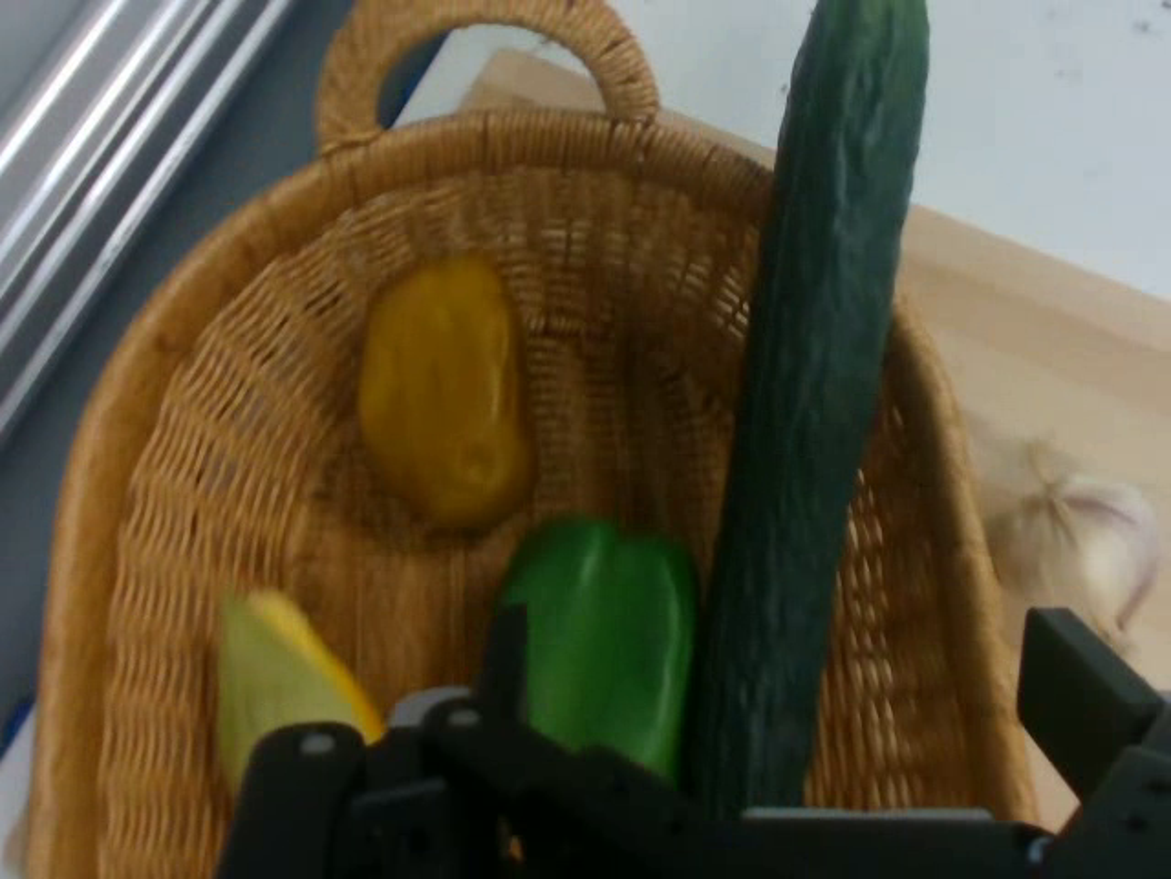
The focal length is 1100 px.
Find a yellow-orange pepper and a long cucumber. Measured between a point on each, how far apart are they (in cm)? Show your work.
Yellow-orange pepper: at (440, 394), depth ~ 34.9 cm
Long cucumber: at (824, 367), depth ~ 29.5 cm
Gap in the image plane ~ 11.0 cm
Depth gap = 34.9 - 29.5 = 5.4 cm
Straight-line distance = sqrt(gap in the image plane**2 + depth gap**2) = sqrt(11.0**2 + 5.4**2) = 12.3 cm
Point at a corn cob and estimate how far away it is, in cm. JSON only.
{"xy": [284, 689], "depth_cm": 32.3}
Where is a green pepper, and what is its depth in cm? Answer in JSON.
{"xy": [593, 643], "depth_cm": 31.1}
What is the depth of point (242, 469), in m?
0.387
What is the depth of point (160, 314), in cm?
34.4
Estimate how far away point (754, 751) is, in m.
0.295
